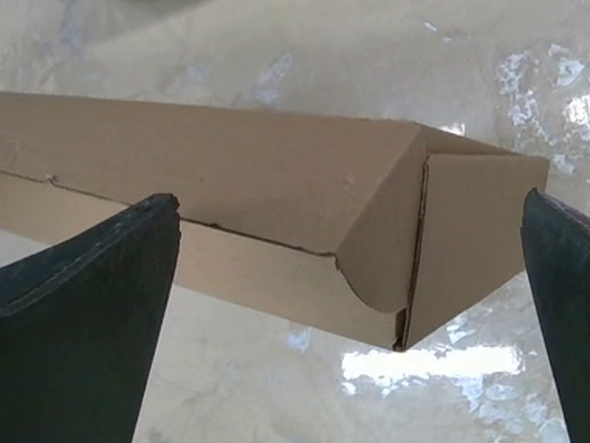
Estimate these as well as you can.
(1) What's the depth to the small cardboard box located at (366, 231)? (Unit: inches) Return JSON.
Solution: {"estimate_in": 6.0}
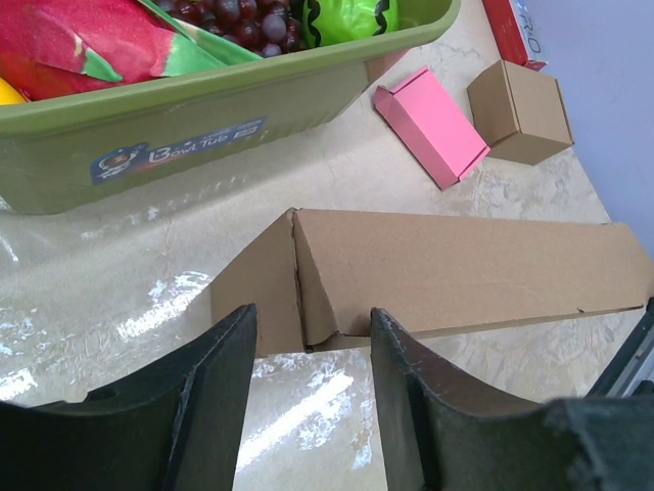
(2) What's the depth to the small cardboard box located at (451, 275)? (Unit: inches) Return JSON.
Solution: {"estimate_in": 7.2}
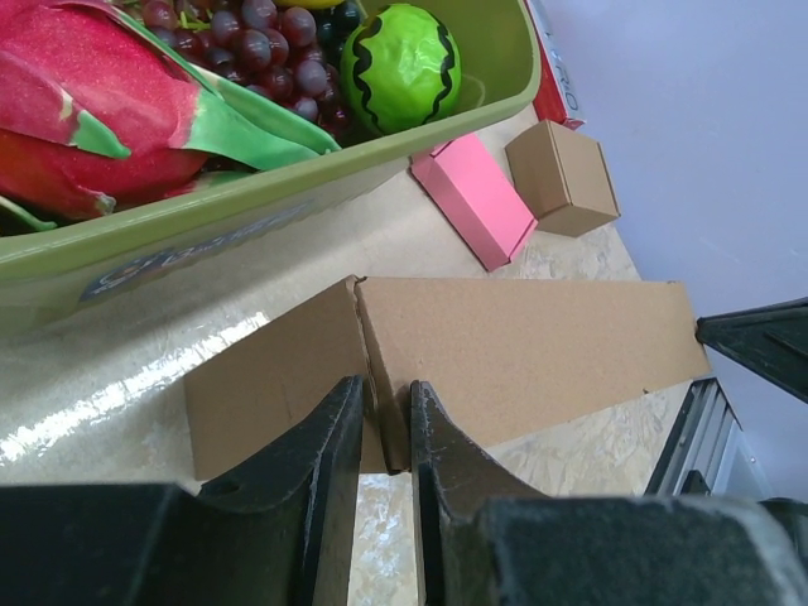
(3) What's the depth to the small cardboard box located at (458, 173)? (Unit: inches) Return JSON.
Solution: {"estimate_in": 18.1}
